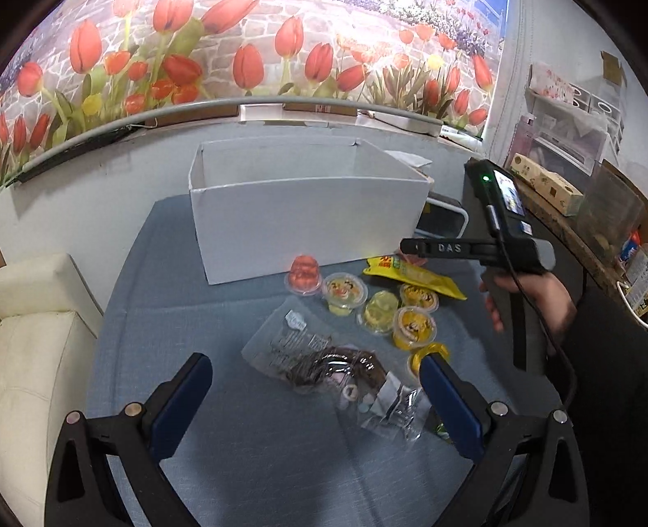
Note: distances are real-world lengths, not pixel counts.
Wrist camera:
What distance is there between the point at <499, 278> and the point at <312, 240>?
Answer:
20.2 cm
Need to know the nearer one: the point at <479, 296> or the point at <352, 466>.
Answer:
the point at <352, 466>
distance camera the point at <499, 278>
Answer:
18.8 cm
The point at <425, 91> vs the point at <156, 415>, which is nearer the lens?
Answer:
the point at <156, 415>
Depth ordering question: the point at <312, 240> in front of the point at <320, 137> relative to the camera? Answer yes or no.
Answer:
yes
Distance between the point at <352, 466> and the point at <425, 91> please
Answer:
75.7 cm
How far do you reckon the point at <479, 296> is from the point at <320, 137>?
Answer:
36.6 cm
